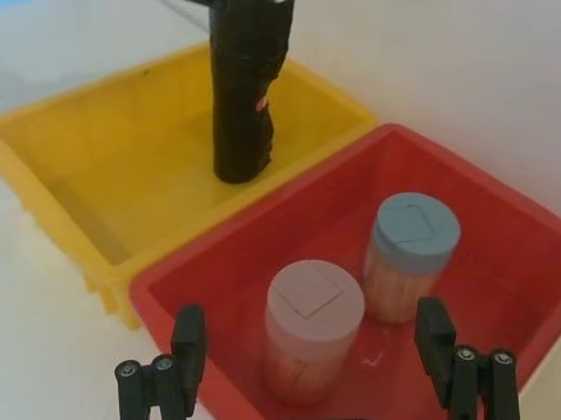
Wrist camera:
what is distance of the blue-lidded jar seen at (413, 234) to the camera
I need it in inches. Use a full sentence.
=> The distance between the lens and the blue-lidded jar seen at (413, 234) is 11.5 inches.
how wide would u say the pink-lidded jar seen at (308, 366) is
I need it in inches. Use a full sentence.
=> The width of the pink-lidded jar seen at (308, 366) is 1.9 inches.
Estimate depth: the pink-lidded jar seen at (308, 366). I need it in inches. Use a full sentence.
=> The distance from the camera to the pink-lidded jar seen at (308, 366) comes out to 10.1 inches.
Distance, the pink-lidded jar seen at (308, 366) to the blue-lidded jar seen at (413, 234) (inches)? Use a full sentence.
=> The distance of the pink-lidded jar seen at (308, 366) from the blue-lidded jar seen at (413, 234) is about 3.8 inches.
